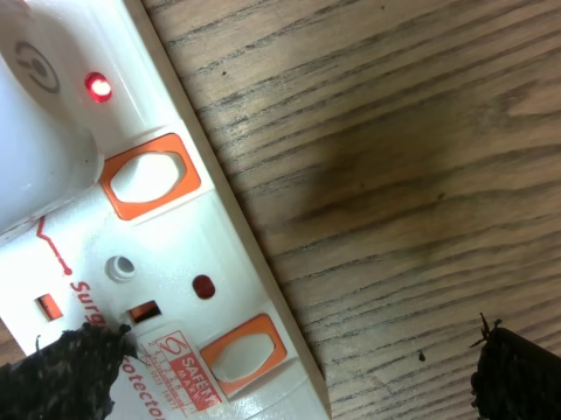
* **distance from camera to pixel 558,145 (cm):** 11.2
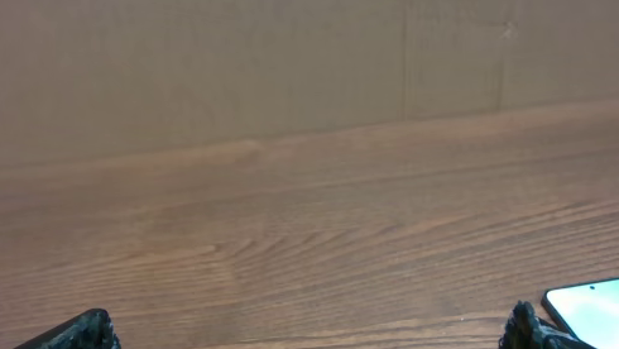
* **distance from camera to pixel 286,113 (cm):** 59.7
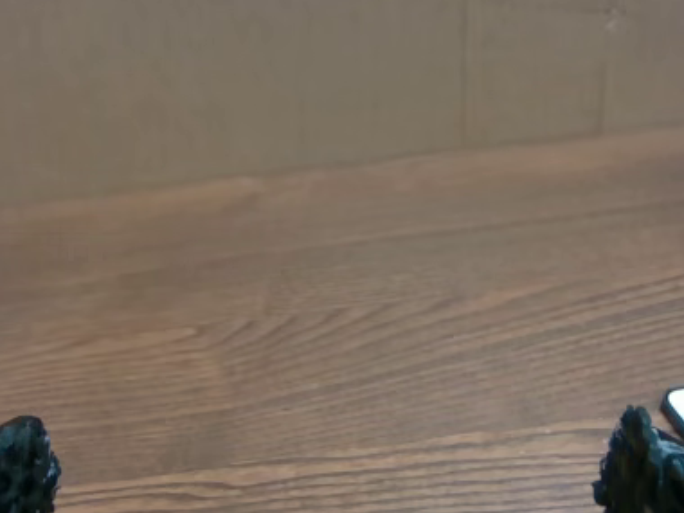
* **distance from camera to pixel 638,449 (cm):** 9.1
